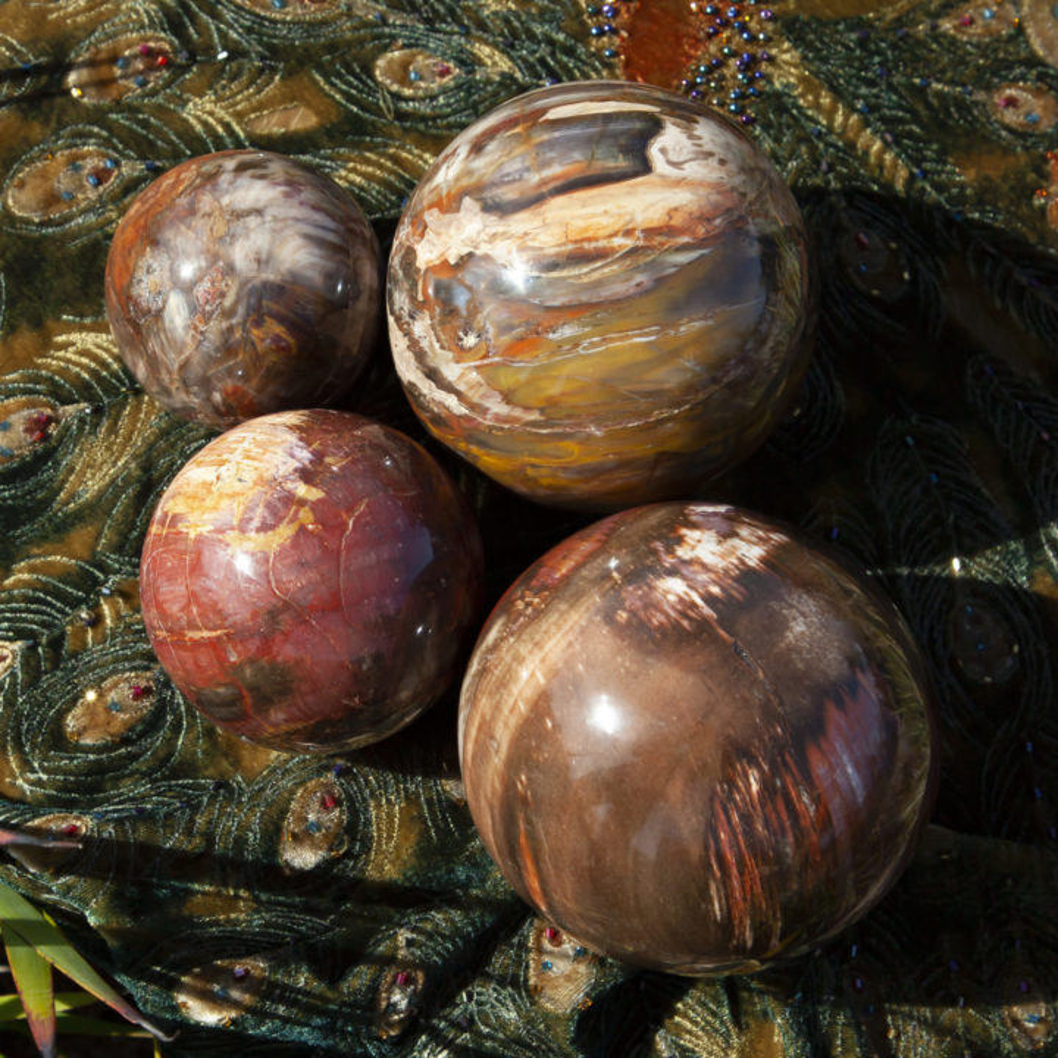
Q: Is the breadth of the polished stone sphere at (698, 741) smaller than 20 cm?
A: Yes.
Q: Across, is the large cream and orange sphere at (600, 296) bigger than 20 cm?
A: No.
